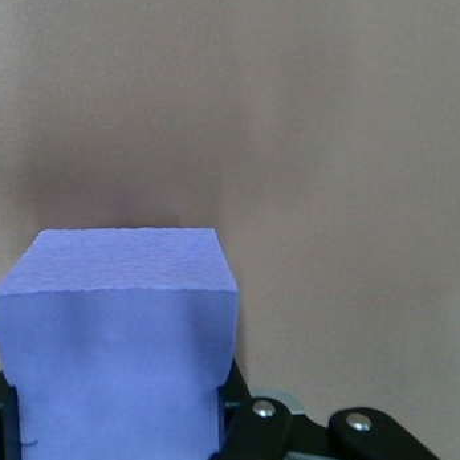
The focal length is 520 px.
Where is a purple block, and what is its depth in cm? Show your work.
Pixel: (115, 321)
Endpoints: (1, 359), (231, 359)
Apparent span = 231 − 1 = 230 px
Real span ≈ 5.7 cm
Distance = focal length × real span / apparent span = 520 × 5.7 / 230 = 12.9 cm
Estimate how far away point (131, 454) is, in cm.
13.4
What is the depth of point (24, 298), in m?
0.12
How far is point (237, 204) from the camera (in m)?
0.18
